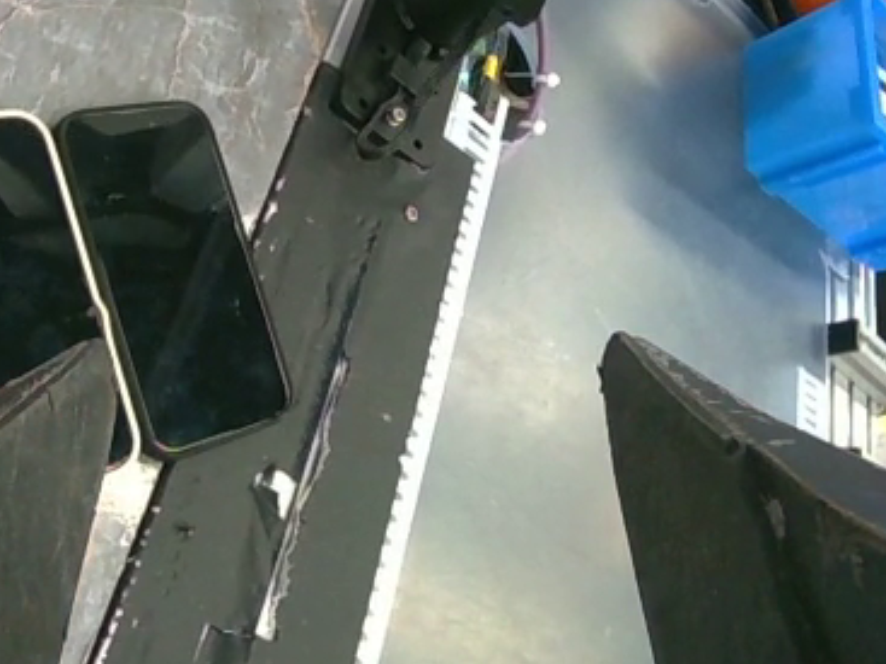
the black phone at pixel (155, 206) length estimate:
5.8in
